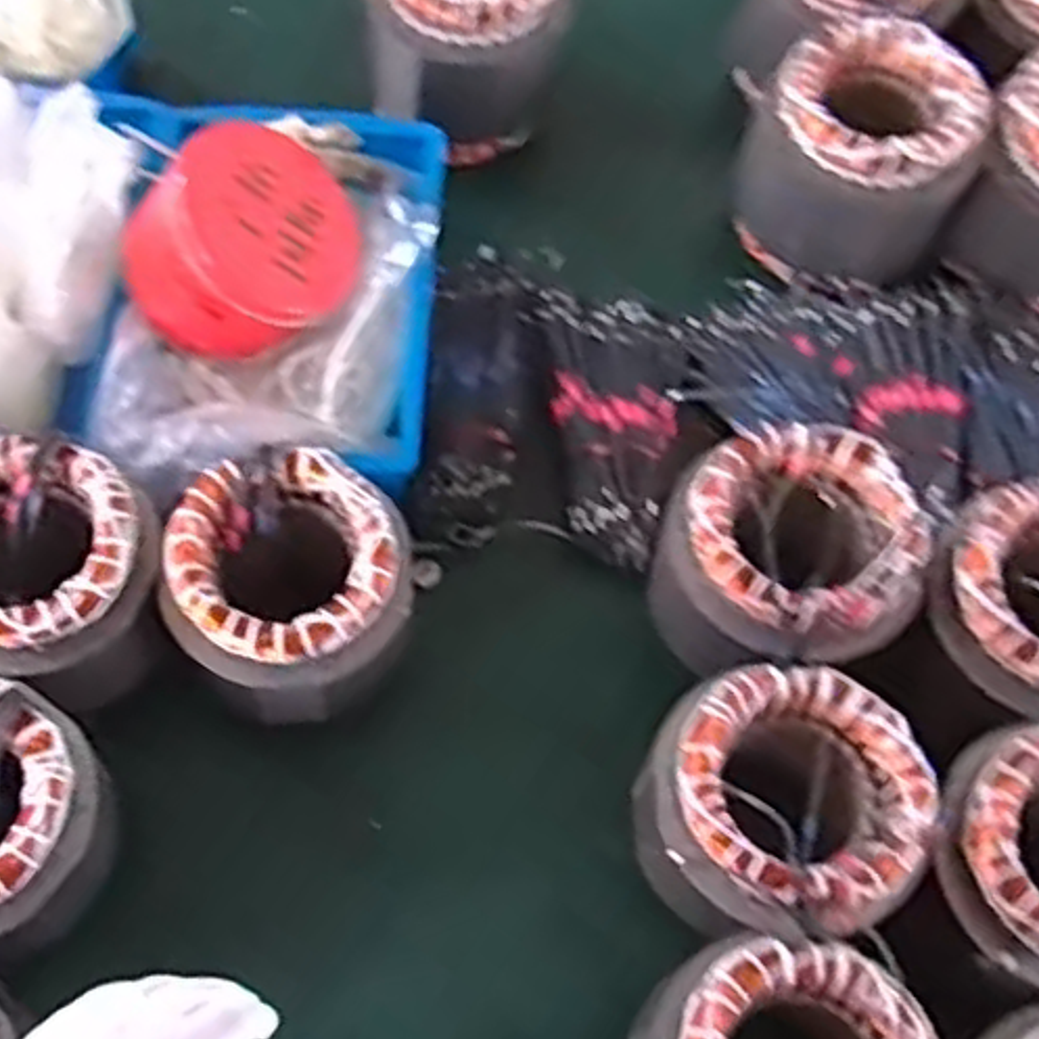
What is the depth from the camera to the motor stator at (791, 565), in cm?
71.8
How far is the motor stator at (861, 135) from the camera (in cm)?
83.7
